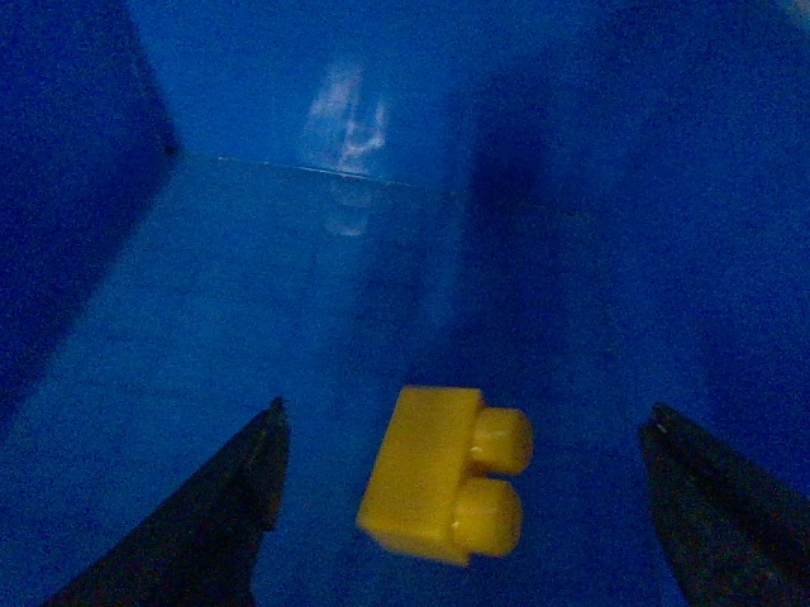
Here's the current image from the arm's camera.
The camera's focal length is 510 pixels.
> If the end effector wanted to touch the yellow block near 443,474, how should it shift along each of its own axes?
2 millimetres right, then 76 millimetres down, then 57 millimetres forward
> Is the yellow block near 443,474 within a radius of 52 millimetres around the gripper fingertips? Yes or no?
no
